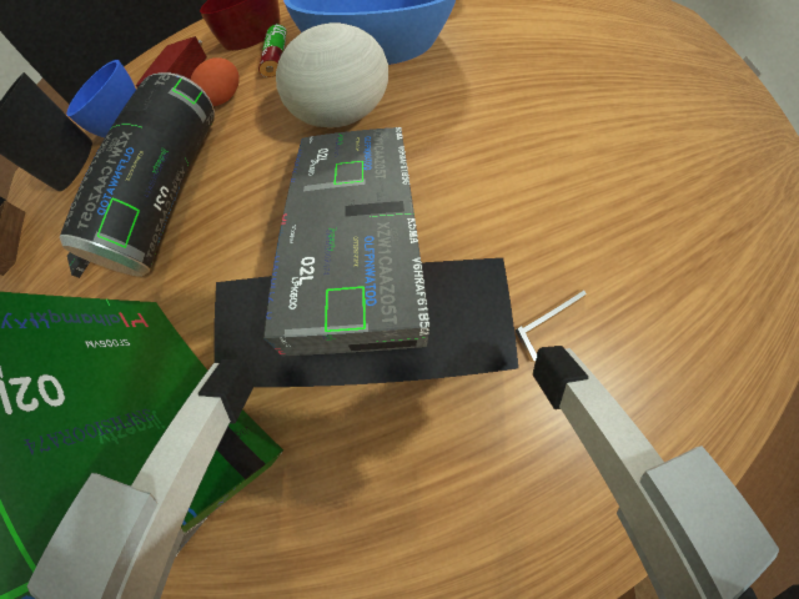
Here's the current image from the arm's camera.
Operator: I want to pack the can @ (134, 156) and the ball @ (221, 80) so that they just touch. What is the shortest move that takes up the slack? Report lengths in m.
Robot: 0.012m
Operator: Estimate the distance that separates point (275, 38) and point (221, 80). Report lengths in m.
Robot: 0.070m
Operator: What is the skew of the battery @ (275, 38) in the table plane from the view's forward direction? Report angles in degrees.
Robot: 8°
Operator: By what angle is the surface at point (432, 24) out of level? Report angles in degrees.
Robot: 76°
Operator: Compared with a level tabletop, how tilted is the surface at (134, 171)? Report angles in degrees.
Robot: 52°
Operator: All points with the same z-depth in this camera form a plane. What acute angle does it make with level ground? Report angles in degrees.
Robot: 13°
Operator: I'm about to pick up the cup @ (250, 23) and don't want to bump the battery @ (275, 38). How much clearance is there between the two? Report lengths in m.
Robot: 0.008m
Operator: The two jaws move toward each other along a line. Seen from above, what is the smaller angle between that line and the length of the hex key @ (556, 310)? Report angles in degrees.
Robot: 24°
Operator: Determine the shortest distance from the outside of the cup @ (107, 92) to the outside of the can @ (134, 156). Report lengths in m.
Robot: 0.070m
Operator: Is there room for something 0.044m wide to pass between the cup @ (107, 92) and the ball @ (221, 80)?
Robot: yep
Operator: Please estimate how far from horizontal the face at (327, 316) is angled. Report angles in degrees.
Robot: 16°
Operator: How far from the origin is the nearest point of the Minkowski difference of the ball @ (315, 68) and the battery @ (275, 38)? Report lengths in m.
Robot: 0.046m
